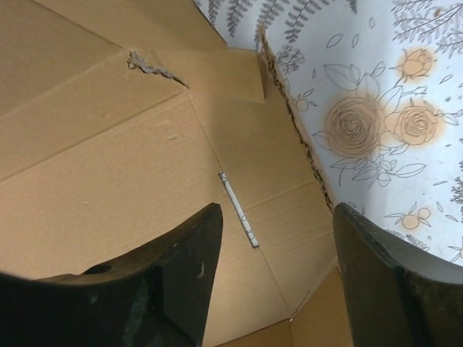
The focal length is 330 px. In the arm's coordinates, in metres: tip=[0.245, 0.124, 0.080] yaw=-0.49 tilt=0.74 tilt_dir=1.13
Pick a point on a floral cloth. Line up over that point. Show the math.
Floral cloth: pixel (440, 74)
Going straight down, the gripper lands at: (284, 182)
Gap right in the picture ≈ 0.103 m
Gap up in the picture ≈ 0.071 m
Picture right, in the arm's axes = (cos(yaw), sin(yaw)) = (cos(-0.49), sin(-0.49)) = (0.882, -0.471)
Picture up, in the arm's axes = (-sin(yaw), cos(yaw)) = (0.471, 0.882)
Move = gap right × picture right + gap up × picture up = 0.103 × (0.882, -0.471) + 0.071 × (0.471, 0.882) = (0.124, 0.014) m
New position = tip + move = (0.245, 0.124) + (0.124, 0.014) = (0.369, 0.138) m
Length of the move = √(0.124² + 0.014²) = 0.125 m
Lined up before moving (within 0.02 m)? 0.125 ≥ 0.02, so no
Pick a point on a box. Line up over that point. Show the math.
Box: pixel (99, 143)
Going straight down, the gripper lands at: (284, 182)
Gap right in the picture ≈ -0.128 m
Gap up in the picture ≈ 0.028 m
Picture right, in the arm's axes = (cos(yaw), sin(yaw)) = (cos(-0.49), sin(-0.49)) = (0.882, -0.471)
Picture up, in the arm's axes = (-sin(yaw), cos(yaw)) = (0.471, 0.882)
Move = gap right × picture right + gap up × picture up = -0.128 × (0.882, -0.471) + 0.028 × (0.471, 0.882) = (-0.100, 0.085) m
New position = tip + move = (0.245, 0.124) + (-0.100, 0.085) = (0.145, 0.209) m
Length of the move = √((-0.100)² + 0.085²) = 0.131 m
Lined up before moving (within 0.02 m)? 0.131 ≥ 0.02, so no
